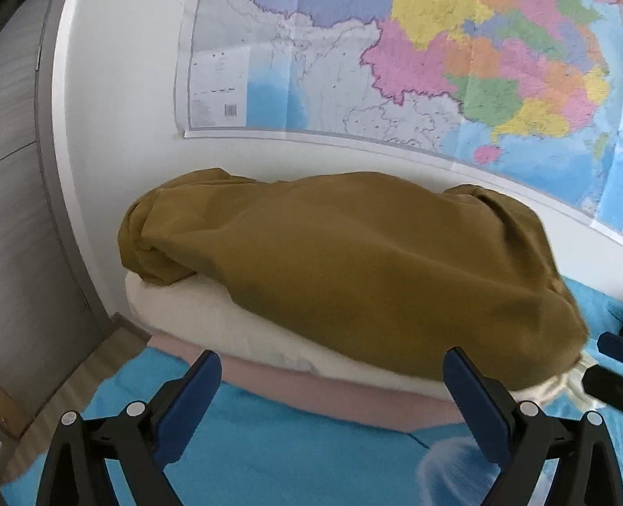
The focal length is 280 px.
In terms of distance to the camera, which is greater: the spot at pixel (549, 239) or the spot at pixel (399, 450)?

The spot at pixel (549, 239).

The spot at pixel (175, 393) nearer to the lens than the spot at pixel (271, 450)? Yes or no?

Yes.

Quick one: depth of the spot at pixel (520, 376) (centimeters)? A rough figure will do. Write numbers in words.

Thirteen centimetres.

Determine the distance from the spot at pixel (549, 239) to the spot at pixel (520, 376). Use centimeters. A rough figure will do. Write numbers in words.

Thirty centimetres.

